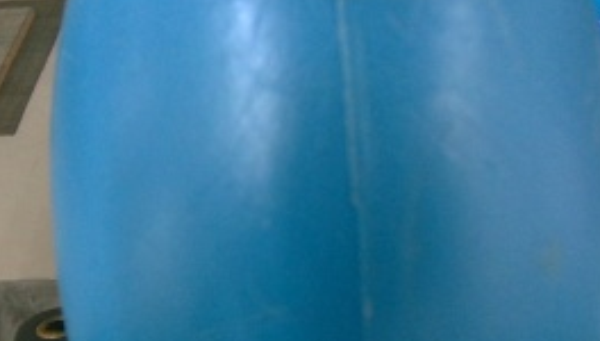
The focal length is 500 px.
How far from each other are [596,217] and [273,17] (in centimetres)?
4.2

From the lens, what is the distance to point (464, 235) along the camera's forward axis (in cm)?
5.3

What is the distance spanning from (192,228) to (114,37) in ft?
0.08

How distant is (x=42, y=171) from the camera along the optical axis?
119.5 centimetres

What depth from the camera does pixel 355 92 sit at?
0.172 ft

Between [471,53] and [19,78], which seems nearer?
[471,53]

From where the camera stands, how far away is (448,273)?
53 mm

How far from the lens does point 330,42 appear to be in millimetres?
52

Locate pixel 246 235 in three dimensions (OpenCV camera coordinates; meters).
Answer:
(-0.006, 0.007, 0.052)

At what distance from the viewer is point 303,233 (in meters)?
0.05

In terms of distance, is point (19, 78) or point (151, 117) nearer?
point (151, 117)

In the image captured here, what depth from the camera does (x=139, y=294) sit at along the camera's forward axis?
0.05m

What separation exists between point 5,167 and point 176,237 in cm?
137.6

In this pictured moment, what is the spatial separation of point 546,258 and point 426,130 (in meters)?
0.02

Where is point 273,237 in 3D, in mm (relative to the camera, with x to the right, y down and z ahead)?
(-3, 7, 52)

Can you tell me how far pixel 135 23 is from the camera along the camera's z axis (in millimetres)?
54
